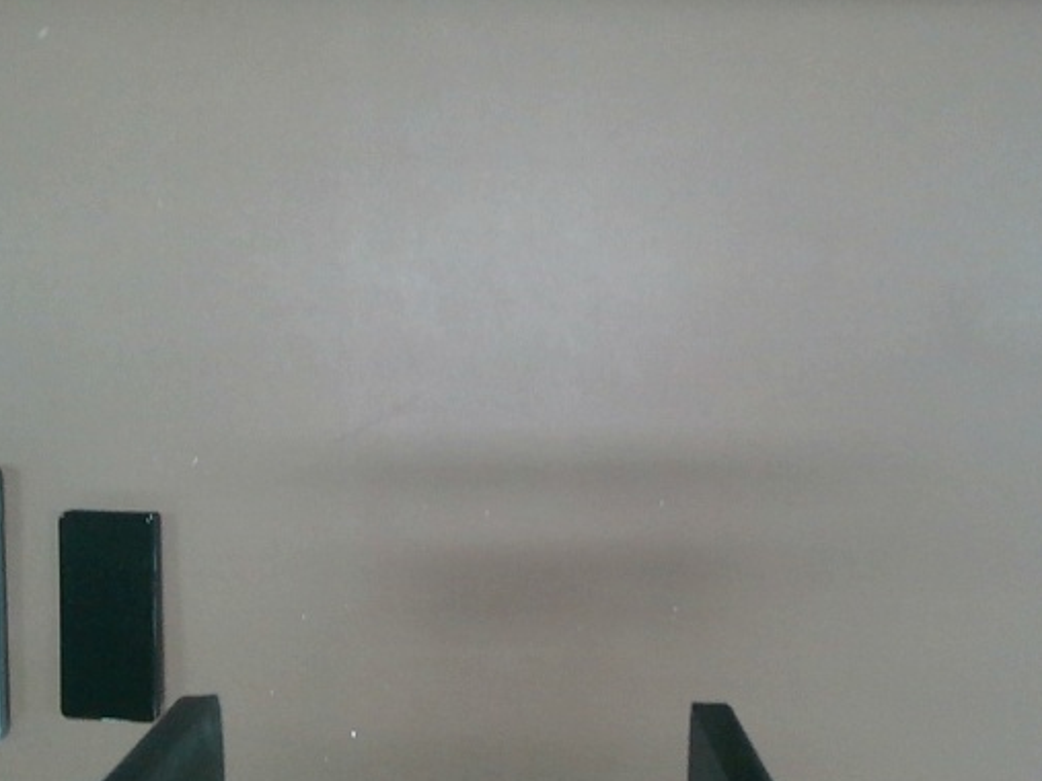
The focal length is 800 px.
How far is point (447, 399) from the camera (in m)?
0.57
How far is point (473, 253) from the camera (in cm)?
56.1
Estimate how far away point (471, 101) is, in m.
0.55
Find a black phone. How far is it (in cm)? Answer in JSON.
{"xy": [112, 658], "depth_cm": 58.3}
